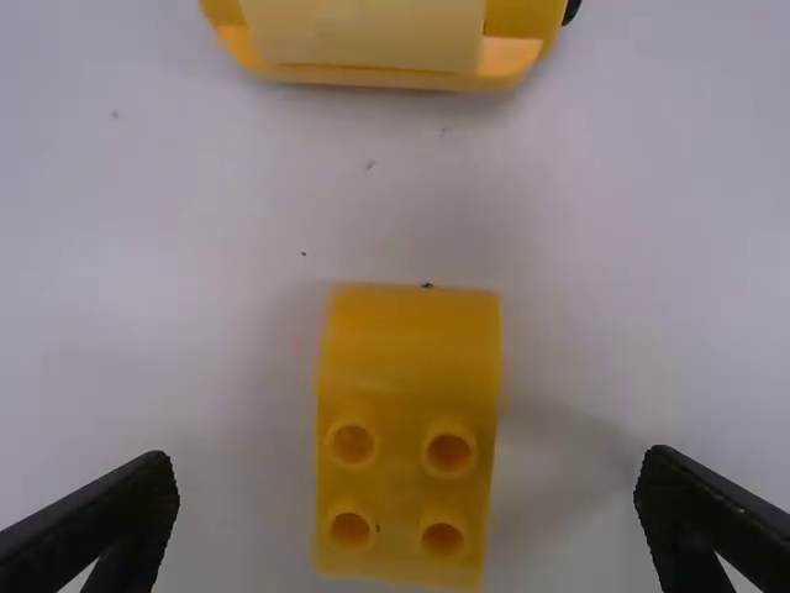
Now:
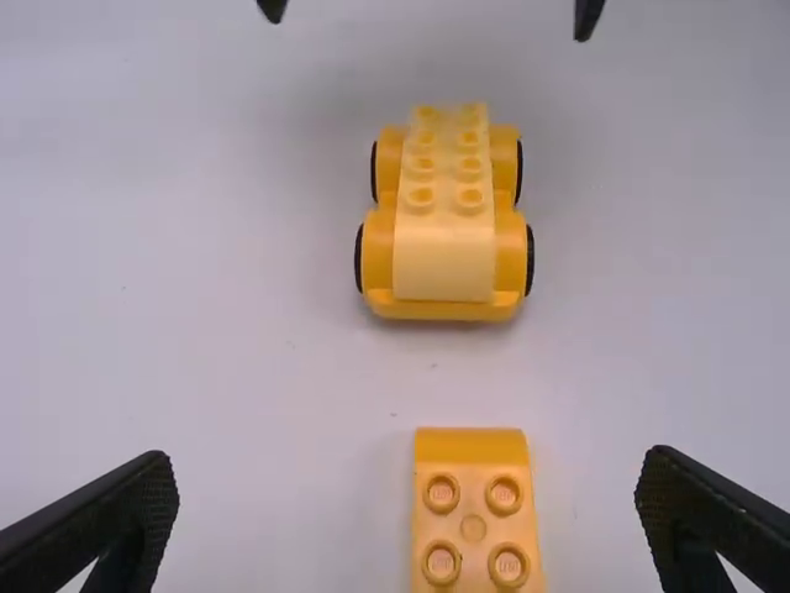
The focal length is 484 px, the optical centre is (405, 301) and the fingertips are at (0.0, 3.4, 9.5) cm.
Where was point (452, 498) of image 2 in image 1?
[371, 447]
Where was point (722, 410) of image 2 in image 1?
out of view
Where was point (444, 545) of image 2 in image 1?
[358, 515]
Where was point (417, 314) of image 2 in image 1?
[330, 81]
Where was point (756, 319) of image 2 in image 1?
out of view
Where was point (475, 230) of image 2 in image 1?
out of view
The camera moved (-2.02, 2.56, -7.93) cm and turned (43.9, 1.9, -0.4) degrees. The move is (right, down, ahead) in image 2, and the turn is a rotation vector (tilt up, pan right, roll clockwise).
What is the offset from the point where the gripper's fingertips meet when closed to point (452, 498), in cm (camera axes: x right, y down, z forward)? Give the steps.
Match in image 1: (371, 447)
Lens distortion: small
Without the rotation = (371, 447) rotated by (-43.9, -1.9, 0.4) degrees = (309, 1166)
Parallax in y = 1166 − 498 = 668 px
Pixels from centre = 1166 − 301 = 865 px
Depth = (focal length × move down − pixels from centre × move ahead) / parallax = (484 × 2.56 − 865 × (-7.93)) / 668 = (1239.04 − (-6859.45)) / 668 = 8098.49 / 668 = 12.1 cm
Right of the camera = (x − centre x) × depth / focal length = (452 − 405) × 12.1 / 484 = 1.2 cm
Down from the camera = (y − centre y) × depth / focal length = (498 − 301) × 12.1 / 484 = 4.9 cm
From the fingertips = (right, down, depth) − fingertips = (1.2, 4.9, 12.1) − (0.0, 3.4, 9.5) = (1.2, 1.5, 2.6) cm
Between the fingers? no
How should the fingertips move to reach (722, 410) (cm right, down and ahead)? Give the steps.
Match in image 1: out of view, so can't triangulate
Depth by eye ≈ 15.3 cm
Right of the camera ≈ 10.2 cm
Down from the camera ≈ 3.5 cm
From the fingertips = (right, down, depth) − fingertips = (10.2, 3.5, 15.3) − (0.0, 3.4, 9.5) = (10.2, 0.1, 5.8) cm
Between the fingers? no
